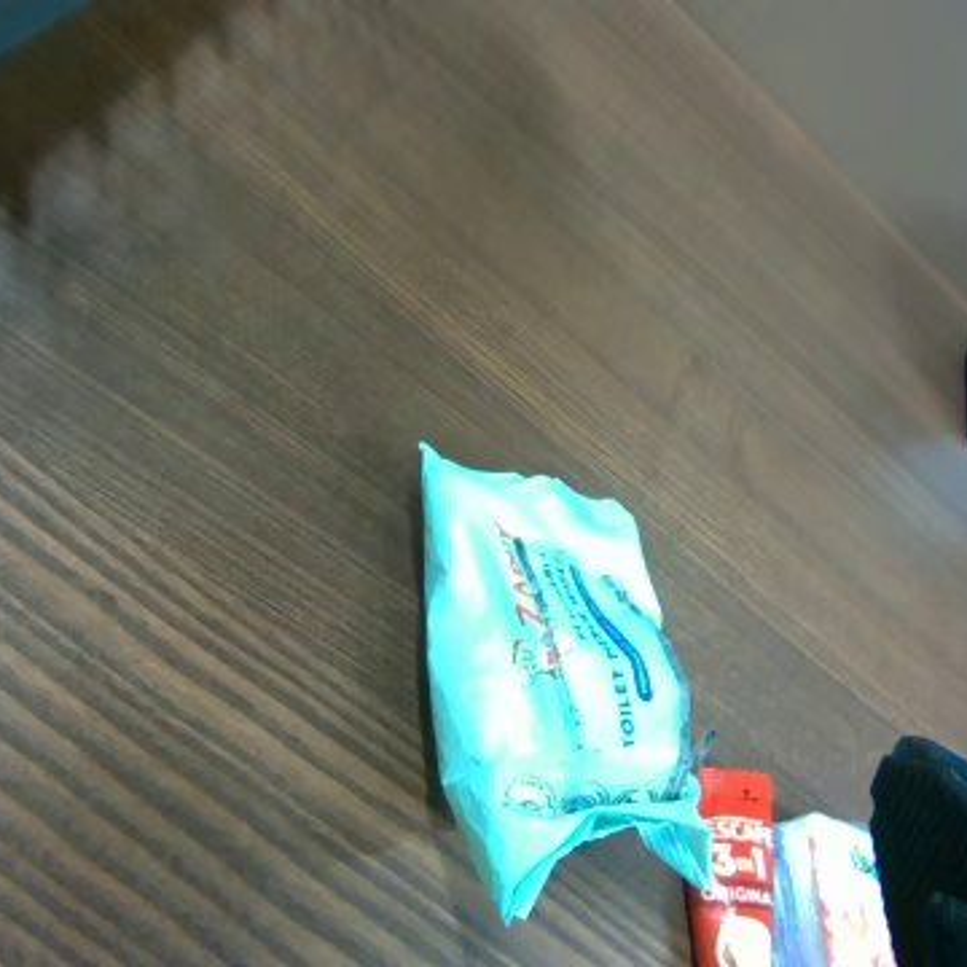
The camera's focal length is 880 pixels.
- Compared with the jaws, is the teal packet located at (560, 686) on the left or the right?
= right
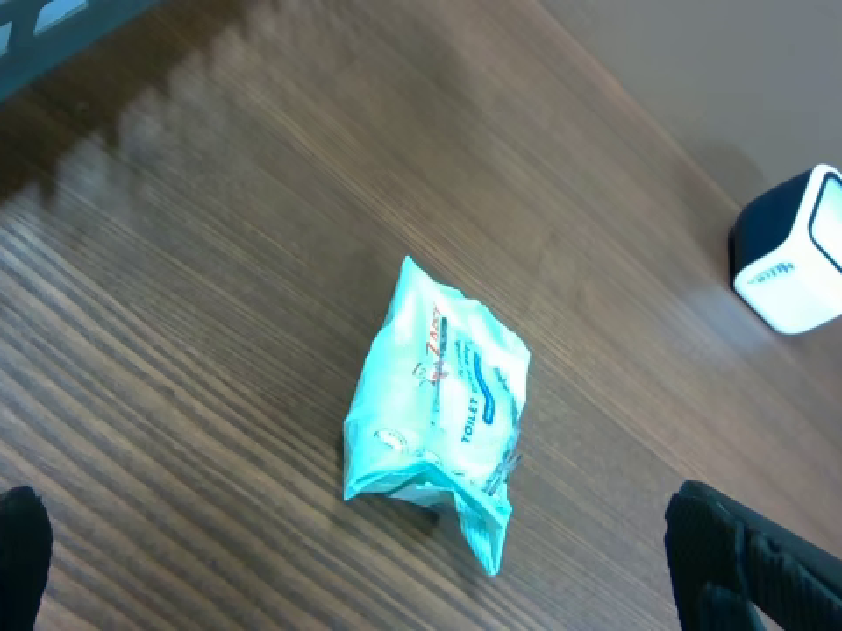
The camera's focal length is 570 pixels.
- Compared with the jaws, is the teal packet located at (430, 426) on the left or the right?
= right
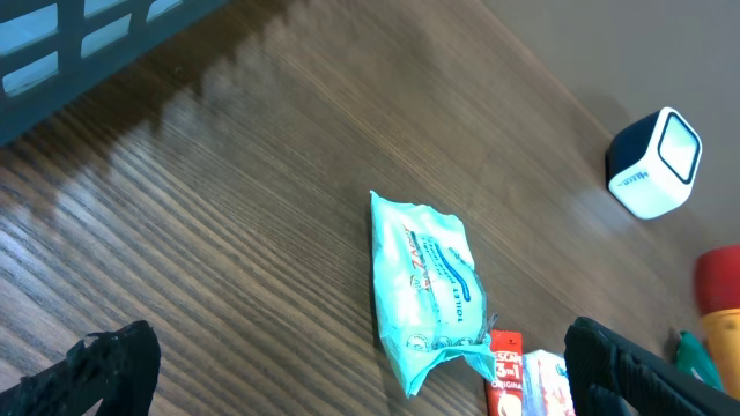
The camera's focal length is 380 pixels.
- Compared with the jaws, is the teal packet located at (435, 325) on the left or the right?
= right
